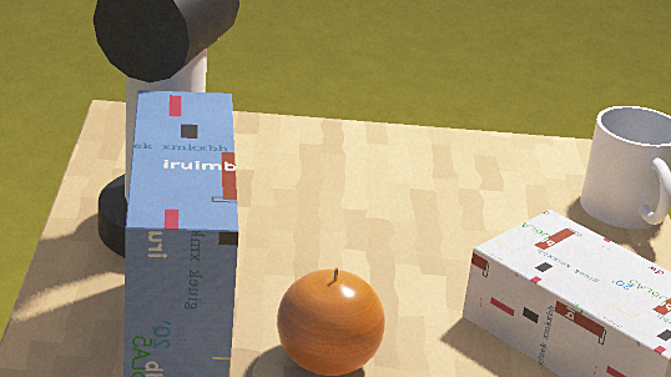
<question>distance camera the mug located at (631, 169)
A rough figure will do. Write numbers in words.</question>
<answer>one hundred thirteen centimetres</answer>
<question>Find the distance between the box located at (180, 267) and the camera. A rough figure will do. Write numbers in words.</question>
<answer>eighty centimetres</answer>
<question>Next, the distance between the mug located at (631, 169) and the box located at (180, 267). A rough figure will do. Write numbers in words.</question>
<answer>forty-nine centimetres</answer>
